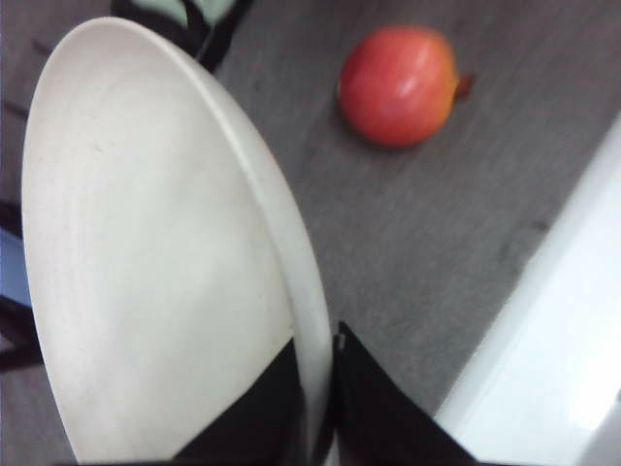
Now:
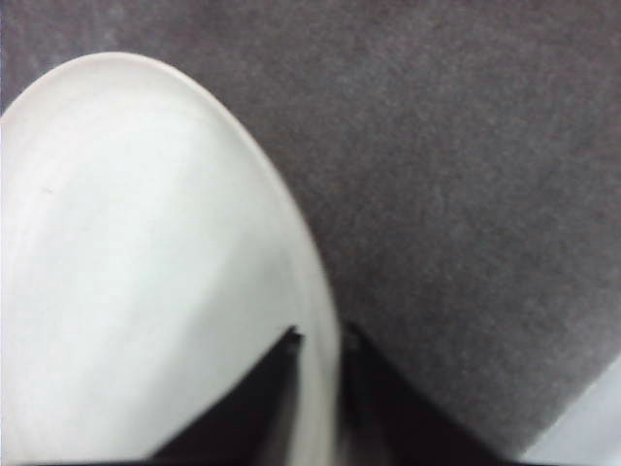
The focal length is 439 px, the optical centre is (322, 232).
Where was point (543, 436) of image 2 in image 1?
[476, 346]
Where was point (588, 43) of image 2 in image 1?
[474, 189]
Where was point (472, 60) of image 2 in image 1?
[430, 195]
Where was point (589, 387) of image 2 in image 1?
[491, 323]
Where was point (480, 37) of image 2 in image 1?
[432, 186]
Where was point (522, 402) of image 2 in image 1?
[466, 333]
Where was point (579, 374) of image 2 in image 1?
[487, 318]
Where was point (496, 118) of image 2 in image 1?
[442, 218]
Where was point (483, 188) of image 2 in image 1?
[441, 247]
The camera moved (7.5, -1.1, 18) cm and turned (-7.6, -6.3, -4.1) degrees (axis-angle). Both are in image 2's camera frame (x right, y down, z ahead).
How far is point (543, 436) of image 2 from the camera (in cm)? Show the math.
Match in image 1: (476, 346)
Lens distortion: small
Without the rotation = (476, 346) rotated by (7.6, 6.3, 4.1) degrees = (521, 302)
Disparity in y = 302 - 436 = -134 px
Pixels from centre = 302 - 232 = 70 px
Depth = (focal length × move down - pixels from centre × move ahead) / disparity = (439 × (-1.1) - 70 × 18) / (-134) = (-482.9 - 1260) / (-134) = -1742.9 / (-134) = 13.0 cm
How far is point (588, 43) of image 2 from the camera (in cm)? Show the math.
Match in image 1: (474, 189)
Lens distortion: small
Without the rotation = (474, 189) rotated by (7.6, 6.3, 4.1) degrees = (539, 139)
Disparity in y = 139 - 43 = 96 px
Pixels from centre = 139 - 232 = -93 px
Depth = (focal length × move down - pixels from centre × move ahead) / disparity = (439 × (-1.1) - (-93) × 18) / 96 = (-482.9 - (-1674)) / 96 = 1191.1 / 96 = 12.4 cm
